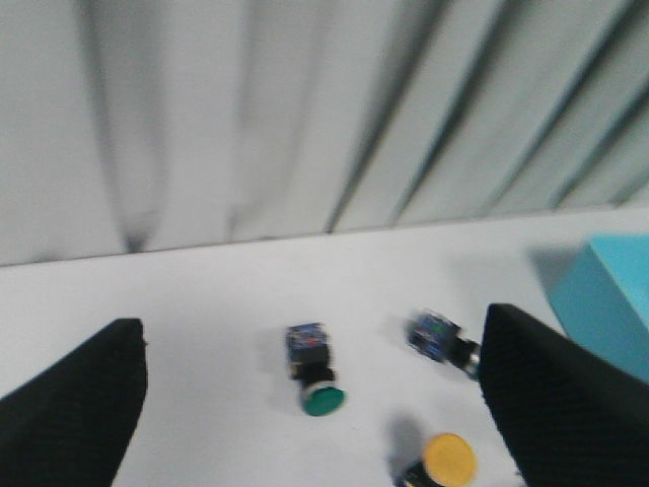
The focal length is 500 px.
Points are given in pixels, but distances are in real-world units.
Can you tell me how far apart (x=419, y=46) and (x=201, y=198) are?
0.234 metres

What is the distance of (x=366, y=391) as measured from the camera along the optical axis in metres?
0.471

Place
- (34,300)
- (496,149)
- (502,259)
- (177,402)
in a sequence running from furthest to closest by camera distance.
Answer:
(502,259) → (496,149) → (34,300) → (177,402)

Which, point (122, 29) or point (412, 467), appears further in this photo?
point (412, 467)

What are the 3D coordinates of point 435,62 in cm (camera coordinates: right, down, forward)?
(8.8, -12.7, 39.9)

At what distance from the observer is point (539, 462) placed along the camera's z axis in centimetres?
8.5

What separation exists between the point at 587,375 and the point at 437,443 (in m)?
0.325

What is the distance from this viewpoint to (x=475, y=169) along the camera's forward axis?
540 mm

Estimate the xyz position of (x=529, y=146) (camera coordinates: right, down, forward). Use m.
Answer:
(0.221, -0.080, 0.540)

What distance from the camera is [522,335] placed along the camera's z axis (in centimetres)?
9.2

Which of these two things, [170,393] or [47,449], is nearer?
[47,449]

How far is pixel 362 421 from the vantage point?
45.0 cm

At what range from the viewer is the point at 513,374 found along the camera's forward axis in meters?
0.094

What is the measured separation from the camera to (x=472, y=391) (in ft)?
1.606

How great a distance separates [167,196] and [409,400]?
293mm

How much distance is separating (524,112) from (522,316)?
42.7 centimetres

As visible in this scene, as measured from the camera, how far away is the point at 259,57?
0.381 metres

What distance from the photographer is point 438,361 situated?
1.609 ft

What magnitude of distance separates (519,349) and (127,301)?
463 millimetres

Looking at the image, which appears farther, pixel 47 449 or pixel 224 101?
pixel 224 101

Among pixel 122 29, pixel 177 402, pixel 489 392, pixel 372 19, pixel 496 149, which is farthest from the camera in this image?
pixel 496 149

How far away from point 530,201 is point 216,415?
0.454 metres

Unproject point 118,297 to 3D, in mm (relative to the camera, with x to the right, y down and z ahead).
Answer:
(-203, 75, 492)
